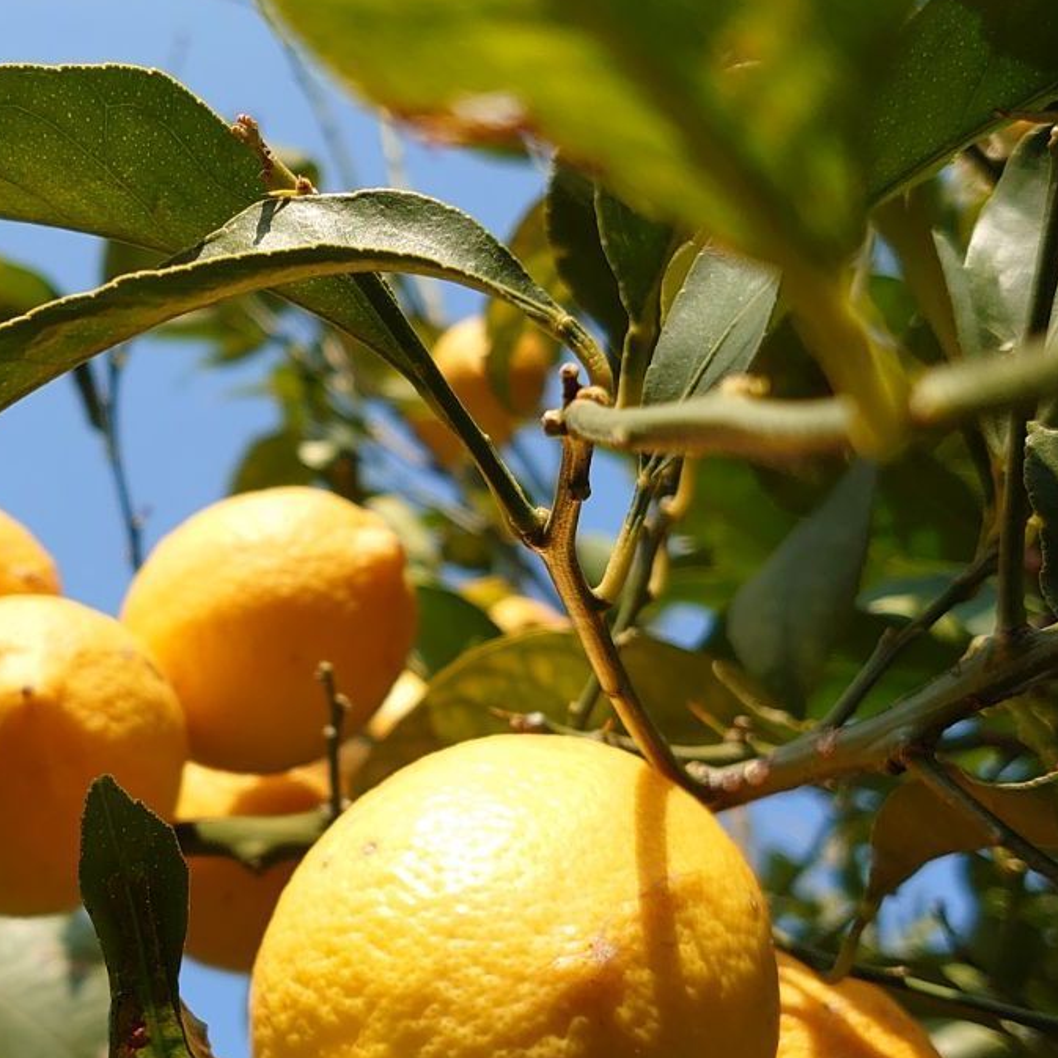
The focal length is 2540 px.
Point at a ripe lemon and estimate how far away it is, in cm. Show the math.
Pixel: (511, 953)
Edges: (252, 1017), (756, 890)
Apparent size = √((756 − 252)² + (1017 − 890)²) = 520 px
Real size ≈ 6.9 cm
Depth = focal length × real size / apparent size = 2540 × 6.9 / 520 = 33.7 cm
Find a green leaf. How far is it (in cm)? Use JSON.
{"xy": [41, 348], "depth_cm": 29.5}
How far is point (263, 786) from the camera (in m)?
0.510
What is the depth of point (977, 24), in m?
0.315
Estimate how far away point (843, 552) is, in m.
0.424
